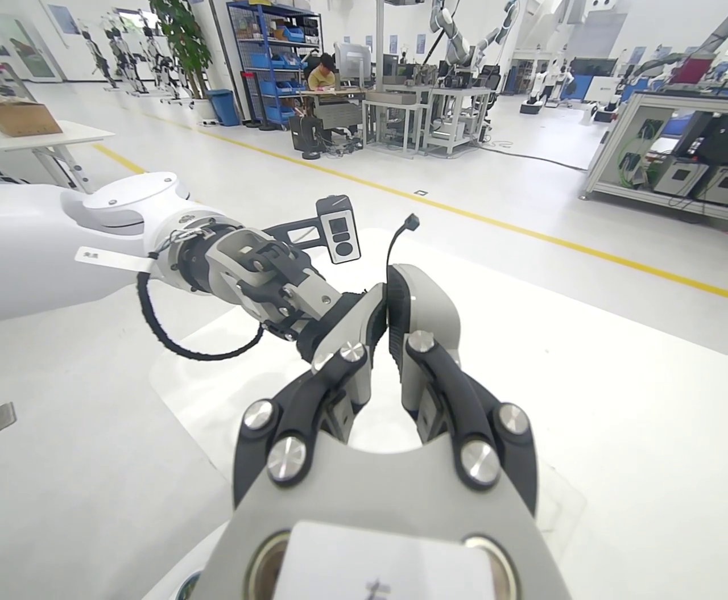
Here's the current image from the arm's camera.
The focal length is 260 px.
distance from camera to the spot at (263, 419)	2.7 in
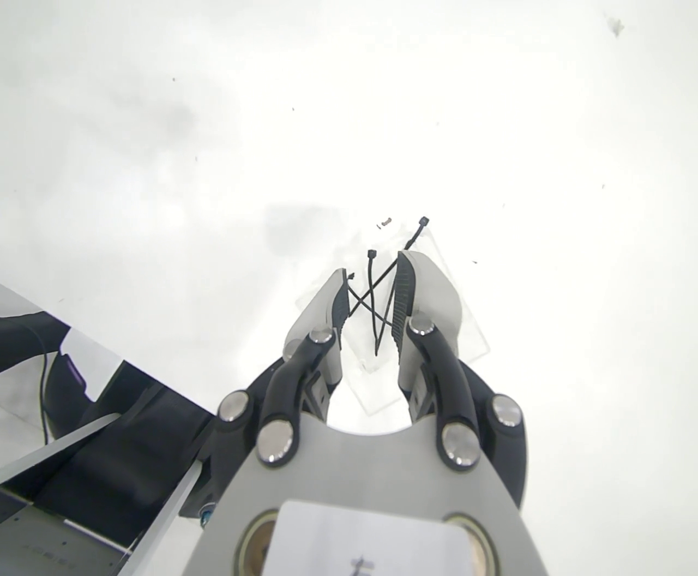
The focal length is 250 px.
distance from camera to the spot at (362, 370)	7.9 in
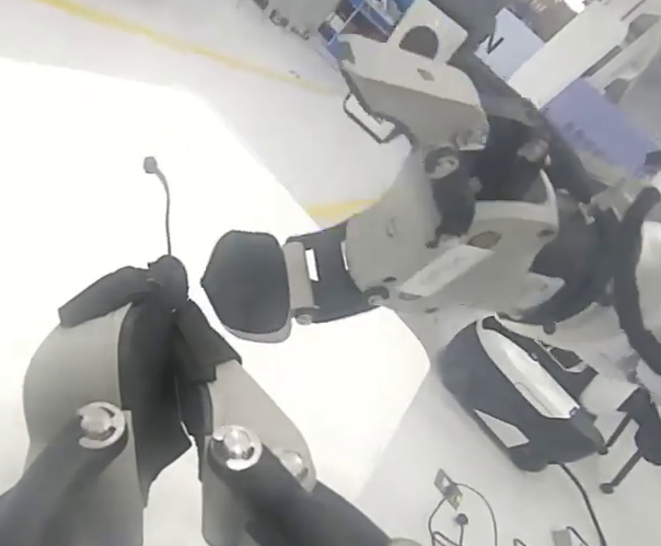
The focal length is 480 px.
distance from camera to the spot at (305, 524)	2.9 in
